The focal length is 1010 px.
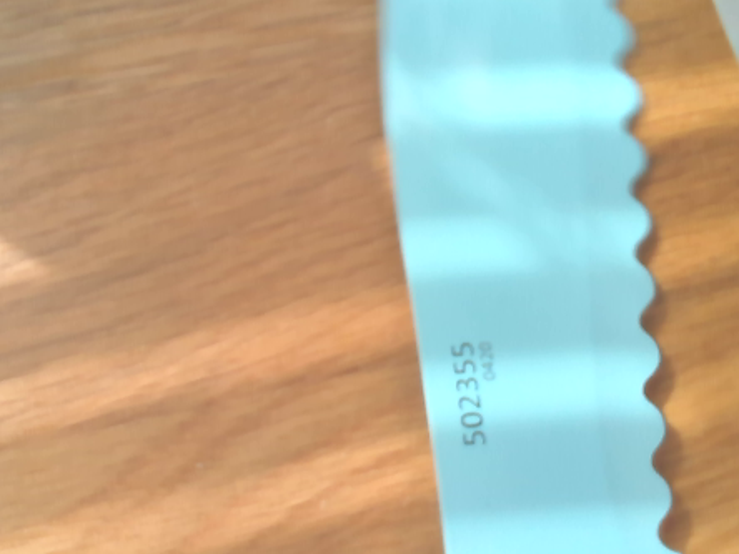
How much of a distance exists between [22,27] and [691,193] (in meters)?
0.10

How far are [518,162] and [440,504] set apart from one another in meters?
0.05

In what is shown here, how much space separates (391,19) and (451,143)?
2.2cm

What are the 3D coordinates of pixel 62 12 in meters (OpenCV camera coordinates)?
(-0.047, -0.041, 0.155)

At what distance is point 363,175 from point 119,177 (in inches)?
1.46

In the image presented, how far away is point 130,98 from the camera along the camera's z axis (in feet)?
0.50

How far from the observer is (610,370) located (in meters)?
0.15

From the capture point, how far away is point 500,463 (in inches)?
5.70

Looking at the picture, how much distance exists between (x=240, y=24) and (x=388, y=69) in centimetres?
2.4

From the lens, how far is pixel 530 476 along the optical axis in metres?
0.14

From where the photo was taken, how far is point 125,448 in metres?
0.14

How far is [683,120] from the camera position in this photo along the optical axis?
6.21 inches

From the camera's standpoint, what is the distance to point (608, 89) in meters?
0.16

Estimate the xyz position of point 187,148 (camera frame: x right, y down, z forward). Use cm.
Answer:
(-2.8, -2.0, 15.3)

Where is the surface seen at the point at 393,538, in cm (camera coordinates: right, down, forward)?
(0.3, 3.8, 14.5)

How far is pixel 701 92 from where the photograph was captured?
6.25 inches

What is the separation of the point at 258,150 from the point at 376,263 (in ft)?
0.08

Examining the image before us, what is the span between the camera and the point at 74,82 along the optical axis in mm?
153
